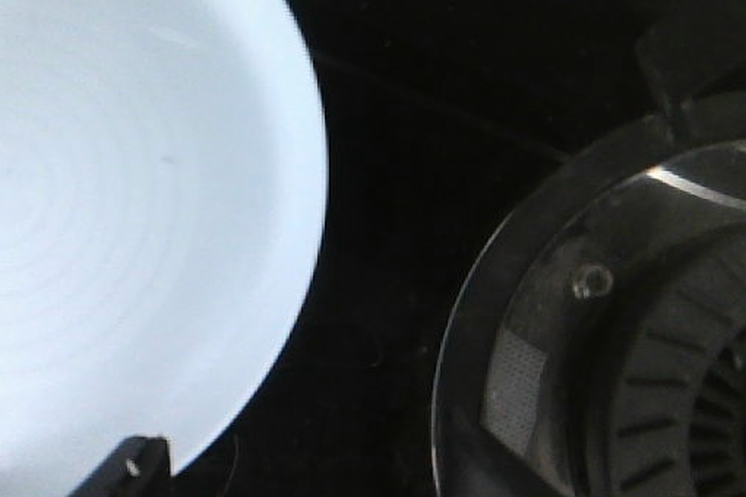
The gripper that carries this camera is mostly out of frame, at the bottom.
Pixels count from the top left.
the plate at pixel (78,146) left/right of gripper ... left
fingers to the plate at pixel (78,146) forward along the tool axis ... 10.7 centimetres
